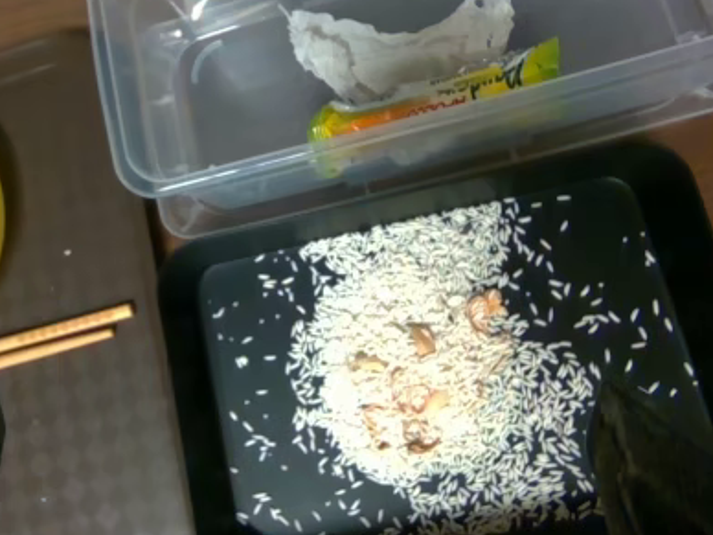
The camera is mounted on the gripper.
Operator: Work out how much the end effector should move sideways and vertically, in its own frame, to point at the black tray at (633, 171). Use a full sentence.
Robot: It's 18.3 cm to the right and 4.0 cm down in the gripper's frame.
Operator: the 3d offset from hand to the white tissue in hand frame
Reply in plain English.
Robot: 4.1 cm to the right, 1.0 cm up and 26.5 cm forward in the gripper frame.
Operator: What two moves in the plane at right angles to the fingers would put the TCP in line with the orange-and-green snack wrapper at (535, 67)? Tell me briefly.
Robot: Correction is 13.0 cm to the right and 1.1 cm up.
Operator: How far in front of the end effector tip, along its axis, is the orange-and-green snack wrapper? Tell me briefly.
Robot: 24.6 cm more.
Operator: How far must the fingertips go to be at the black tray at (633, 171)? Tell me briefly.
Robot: The fingertips are 29.4 cm from the black tray at (633, 171).
